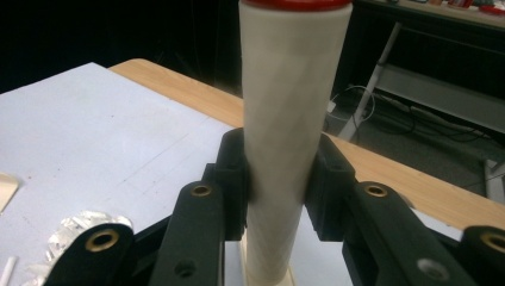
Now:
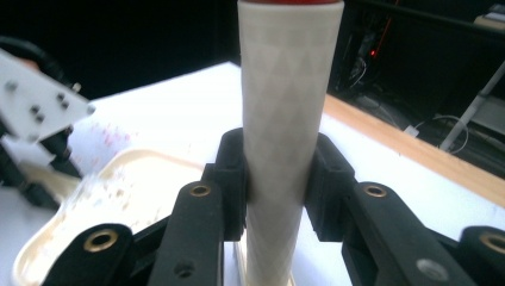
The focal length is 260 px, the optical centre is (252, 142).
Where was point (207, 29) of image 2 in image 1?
[94, 18]
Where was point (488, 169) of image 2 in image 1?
[394, 129]
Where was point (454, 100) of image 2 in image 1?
[360, 70]
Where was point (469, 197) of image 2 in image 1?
hidden
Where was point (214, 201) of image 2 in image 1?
on the gripper
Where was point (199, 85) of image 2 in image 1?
[40, 97]
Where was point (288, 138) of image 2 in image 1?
moved
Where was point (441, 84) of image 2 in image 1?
[347, 56]
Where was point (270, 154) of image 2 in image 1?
moved
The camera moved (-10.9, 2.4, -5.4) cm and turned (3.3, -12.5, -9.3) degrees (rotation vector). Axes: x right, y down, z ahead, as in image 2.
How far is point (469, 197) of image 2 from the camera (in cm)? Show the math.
In image 1: hidden, so can't triangulate
Depth ≈ 32.6 cm
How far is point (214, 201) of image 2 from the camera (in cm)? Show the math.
In image 1: it moves with the camera, so can't triangulate
Depth ≈ 6.7 cm
